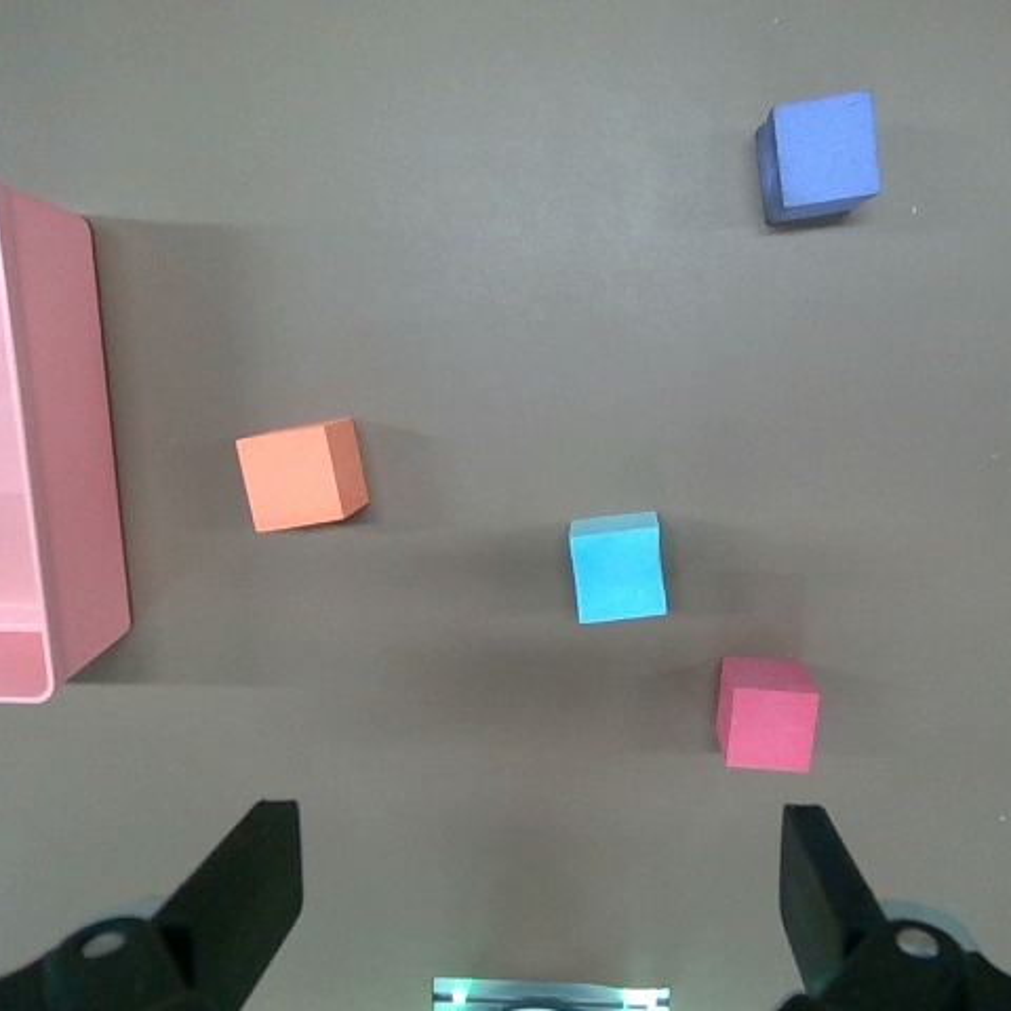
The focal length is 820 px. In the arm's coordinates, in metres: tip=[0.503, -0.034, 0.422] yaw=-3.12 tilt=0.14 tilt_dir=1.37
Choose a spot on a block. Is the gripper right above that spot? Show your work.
Block: pixel (302, 472)
Going straight down, the gripper lands at: (599, 467)
Offset right in the picture: about -0.190 m
Offset up in the picture: about 0.011 m
Picture right, in the arm's axes = (cos(yaw), sin(yaw)) = (cos(-3.12), sin(-3.12)) = (-1.000, -0.022)
Picture up, in the arm's axes = (-sin(yaw), cos(yaw)) = (0.022, -1.000)
Move = offset right * picture right + offset up * picture up = -0.190 * (-1.000, -0.022) + 0.011 * (0.022, -1.000) = (0.190, -0.007) m
Goal = tip + move = (0.503, -0.034) + (0.190, -0.007) = (0.693, -0.041) m
Length of the move = sqrt(0.190^2 + (-0.007)^2) = 0.190 m
Lined up (within 0.02 m)? 0.190 >= 0.02, so no
